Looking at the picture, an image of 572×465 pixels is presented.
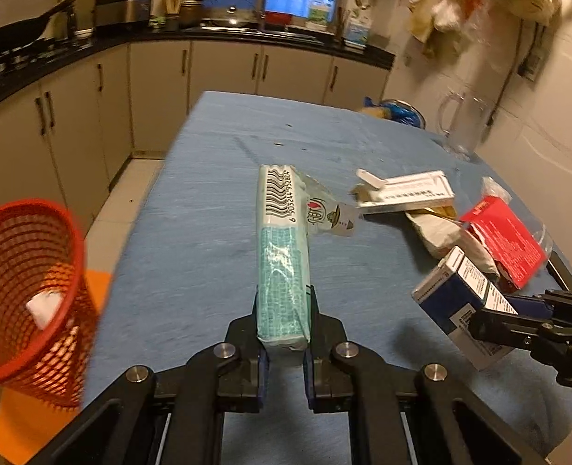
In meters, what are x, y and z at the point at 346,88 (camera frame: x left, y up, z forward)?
(-0.333, 0.788, 1.408)

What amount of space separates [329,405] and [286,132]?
435mm

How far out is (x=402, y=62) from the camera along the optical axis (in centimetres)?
120.5

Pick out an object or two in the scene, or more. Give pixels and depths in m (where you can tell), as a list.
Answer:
- orange mat (23, 422)
- blue-covered table (204, 237): 0.243 m
- red mesh bin (9, 296)
- teal tissue pack (283, 255): 0.100 m
- clear glass jug (462, 129)
- white flat box (407, 192): 0.304 m

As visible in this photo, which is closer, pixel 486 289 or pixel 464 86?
pixel 486 289

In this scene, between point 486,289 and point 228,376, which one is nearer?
point 228,376

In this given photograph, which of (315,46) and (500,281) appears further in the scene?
(315,46)

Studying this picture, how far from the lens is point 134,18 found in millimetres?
1001

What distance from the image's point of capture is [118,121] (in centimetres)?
123.5

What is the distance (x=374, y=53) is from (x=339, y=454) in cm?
190.8

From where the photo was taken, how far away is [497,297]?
14.6 cm

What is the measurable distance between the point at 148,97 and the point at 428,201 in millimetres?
1553

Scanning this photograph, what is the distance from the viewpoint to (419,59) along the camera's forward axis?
1056 millimetres

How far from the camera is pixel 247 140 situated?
0.40 meters

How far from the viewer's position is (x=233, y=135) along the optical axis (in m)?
0.40

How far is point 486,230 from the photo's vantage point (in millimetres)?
280

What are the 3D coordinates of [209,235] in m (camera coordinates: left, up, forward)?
(0.068, -0.003, 0.247)

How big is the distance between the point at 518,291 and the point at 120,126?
168.2cm
